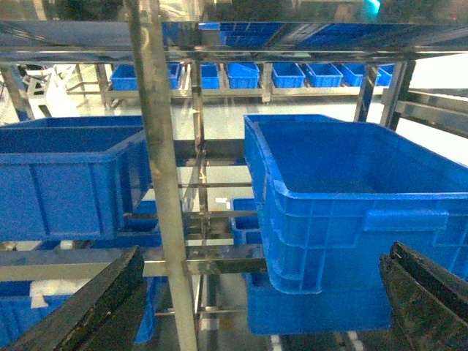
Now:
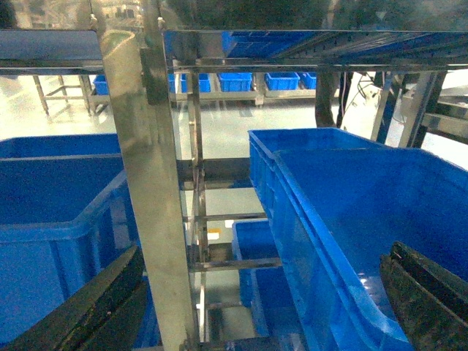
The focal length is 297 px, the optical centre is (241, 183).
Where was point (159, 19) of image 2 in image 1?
[159, 16]
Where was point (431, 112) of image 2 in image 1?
[403, 100]
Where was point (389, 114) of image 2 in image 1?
[367, 101]
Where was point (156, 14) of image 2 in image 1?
[157, 12]
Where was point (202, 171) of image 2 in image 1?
[203, 149]
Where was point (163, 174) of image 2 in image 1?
[161, 104]
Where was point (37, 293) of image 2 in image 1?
[77, 204]
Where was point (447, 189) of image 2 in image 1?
[389, 152]
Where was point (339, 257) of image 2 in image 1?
[275, 171]
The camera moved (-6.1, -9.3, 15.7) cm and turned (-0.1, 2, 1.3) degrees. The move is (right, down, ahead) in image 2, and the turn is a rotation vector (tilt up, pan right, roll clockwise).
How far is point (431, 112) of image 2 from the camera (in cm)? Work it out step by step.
Same point in image 1: (403, 100)
Lens distortion: small
Without the rotation = (403, 100) rotated by (0.1, -2, -1.3) degrees = (388, 97)
Disparity in x = 388 - 431 = -43 px
Pixels from centre = 388 - 241 = 147 px
Depth = (focal length * move right - pixels from centre * move ahead) / disparity = (297 * (-6.1) - 147 * 15.7) / (-43) = (-1811.7 - 2307.9) / (-43) = -4119.6 / (-43) = 95.8 cm
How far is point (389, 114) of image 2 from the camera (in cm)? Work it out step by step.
Same point in image 1: (367, 101)
Lens distortion: small
Without the rotation = (367, 101) rotated by (0.1, -2, -1.3) degrees = (353, 99)
Disparity in x = 353 - 389 = -36 px
Pixels from centre = 353 - 241 = 112 px
Depth = (focal length * move right - pixels from centre * move ahead) / disparity = (297 * (-6.1) - 112 * 15.7) / (-36) = (-1811.7 - 1758.4) / (-36) = -3570.1 / (-36) = 99.2 cm
